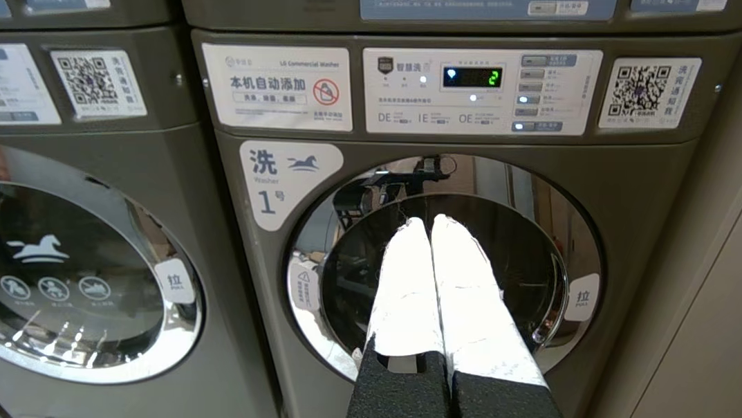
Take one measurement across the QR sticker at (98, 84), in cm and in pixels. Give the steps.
Real size ~ 8.8 cm
Edges: (98, 50), (99, 116)
Size in pixels = sqrt((99 - 98)**2 + (116 - 50)**2) = 66 px
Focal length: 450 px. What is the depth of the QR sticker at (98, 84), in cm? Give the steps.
Depth = focal length * real size / size in pixels = 450 * 8.8 / 66 = 60.0 cm
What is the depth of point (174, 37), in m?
0.59
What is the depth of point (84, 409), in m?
1.04
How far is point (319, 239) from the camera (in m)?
0.72
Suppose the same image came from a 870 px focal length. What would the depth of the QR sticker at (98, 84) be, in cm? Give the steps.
Depth = focal length * real size / size in pixels = 870 * 8.8 / 66 = 116.0 cm
